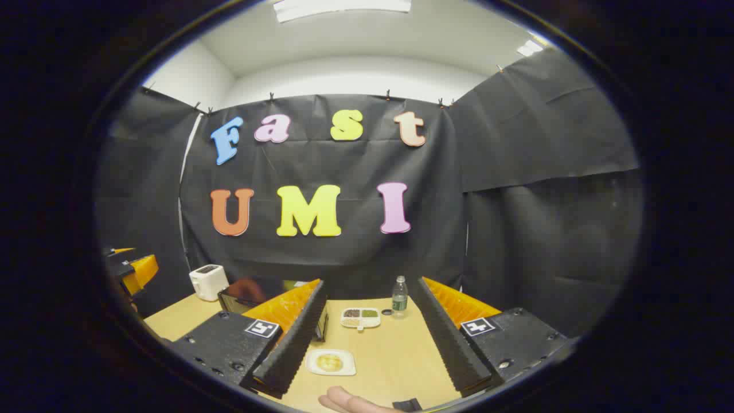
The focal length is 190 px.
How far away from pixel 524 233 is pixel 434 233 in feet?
1.71

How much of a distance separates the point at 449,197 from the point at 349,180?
0.59 m

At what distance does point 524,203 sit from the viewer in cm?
56.3

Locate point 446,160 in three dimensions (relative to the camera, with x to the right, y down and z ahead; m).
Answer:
(0.491, -0.349, 1.056)

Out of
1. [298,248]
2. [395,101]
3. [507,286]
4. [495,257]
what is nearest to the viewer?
[507,286]

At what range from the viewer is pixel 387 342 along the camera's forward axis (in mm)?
470

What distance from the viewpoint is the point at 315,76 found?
1.09 m

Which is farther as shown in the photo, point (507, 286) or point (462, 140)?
point (462, 140)

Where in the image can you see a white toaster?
(208, 281)

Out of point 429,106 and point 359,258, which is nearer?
point 359,258

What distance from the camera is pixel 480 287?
766 millimetres

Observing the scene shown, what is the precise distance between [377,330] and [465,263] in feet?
2.19

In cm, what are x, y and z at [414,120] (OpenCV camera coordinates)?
(30.4, -67.7, 108.1)

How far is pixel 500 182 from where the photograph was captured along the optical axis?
70.9 centimetres

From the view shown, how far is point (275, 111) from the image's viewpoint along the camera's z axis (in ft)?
3.14

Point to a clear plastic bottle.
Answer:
(399,296)

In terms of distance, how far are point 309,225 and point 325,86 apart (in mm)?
1183

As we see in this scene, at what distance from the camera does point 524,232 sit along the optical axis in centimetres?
55.6

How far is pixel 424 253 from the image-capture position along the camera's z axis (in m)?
0.99
